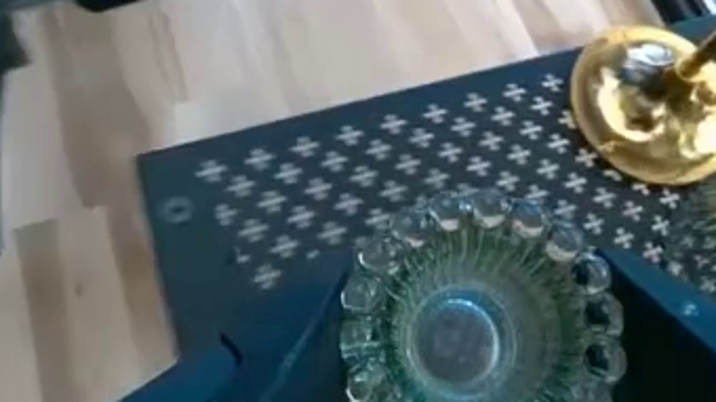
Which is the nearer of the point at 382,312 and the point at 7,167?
the point at 382,312

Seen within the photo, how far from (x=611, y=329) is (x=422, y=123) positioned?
16.1 centimetres

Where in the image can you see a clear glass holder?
(460, 333)

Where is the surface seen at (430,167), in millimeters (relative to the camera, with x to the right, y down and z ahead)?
(26, -12, 237)

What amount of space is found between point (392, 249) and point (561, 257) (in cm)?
2.4

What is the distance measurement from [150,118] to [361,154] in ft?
0.628

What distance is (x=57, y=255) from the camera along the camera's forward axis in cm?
35.7

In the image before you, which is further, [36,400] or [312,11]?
[312,11]

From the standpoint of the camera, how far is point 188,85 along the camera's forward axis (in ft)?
1.295

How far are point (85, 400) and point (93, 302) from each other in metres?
0.046

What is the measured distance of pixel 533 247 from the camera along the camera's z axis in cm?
9.4

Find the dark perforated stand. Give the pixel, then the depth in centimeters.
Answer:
(283, 167), 23.4 centimeters

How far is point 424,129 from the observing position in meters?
0.241

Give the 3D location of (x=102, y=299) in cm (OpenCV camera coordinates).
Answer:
(-12.5, 4.8, 35.0)

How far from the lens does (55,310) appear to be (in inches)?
13.67

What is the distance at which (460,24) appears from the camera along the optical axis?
16.55 inches

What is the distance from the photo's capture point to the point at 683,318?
75 millimetres

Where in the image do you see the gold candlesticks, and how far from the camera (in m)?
[660, 102], 0.233 m

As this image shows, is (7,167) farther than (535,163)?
Yes

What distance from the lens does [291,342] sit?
0.241 ft
